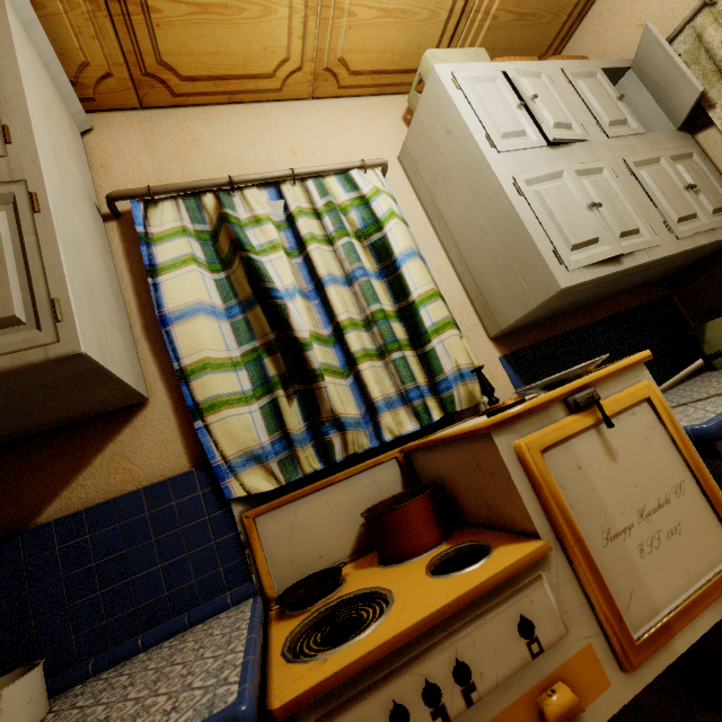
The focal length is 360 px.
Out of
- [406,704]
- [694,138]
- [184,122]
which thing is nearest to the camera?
[406,704]

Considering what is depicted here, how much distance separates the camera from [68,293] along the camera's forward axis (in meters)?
0.87

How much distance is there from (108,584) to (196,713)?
696 millimetres

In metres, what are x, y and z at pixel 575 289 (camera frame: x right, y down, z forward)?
(0.81, -0.27, 1.36)

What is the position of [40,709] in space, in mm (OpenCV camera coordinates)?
(-752, 816, 846)

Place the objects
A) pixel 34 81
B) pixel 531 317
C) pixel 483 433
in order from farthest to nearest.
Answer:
pixel 531 317 > pixel 34 81 > pixel 483 433

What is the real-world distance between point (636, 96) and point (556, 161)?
989 mm

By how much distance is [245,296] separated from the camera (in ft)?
4.88

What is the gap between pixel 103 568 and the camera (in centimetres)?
109

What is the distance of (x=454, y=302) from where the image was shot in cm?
175

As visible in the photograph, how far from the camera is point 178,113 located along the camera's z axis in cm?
174

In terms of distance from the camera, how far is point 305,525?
1234 mm

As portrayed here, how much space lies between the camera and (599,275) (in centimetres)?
135

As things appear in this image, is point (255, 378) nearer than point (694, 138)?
Yes

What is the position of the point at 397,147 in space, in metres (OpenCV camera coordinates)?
(0.20, -1.18, 2.00)

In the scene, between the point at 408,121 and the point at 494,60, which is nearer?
the point at 494,60

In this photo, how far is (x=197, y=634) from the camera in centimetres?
99

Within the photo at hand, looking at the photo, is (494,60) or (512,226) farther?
(494,60)

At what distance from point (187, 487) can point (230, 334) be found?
1.88 feet

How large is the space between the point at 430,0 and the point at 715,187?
1.63 metres

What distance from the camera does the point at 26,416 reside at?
3.38 feet

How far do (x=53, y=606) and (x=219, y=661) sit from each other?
65 cm

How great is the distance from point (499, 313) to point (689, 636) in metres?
1.16
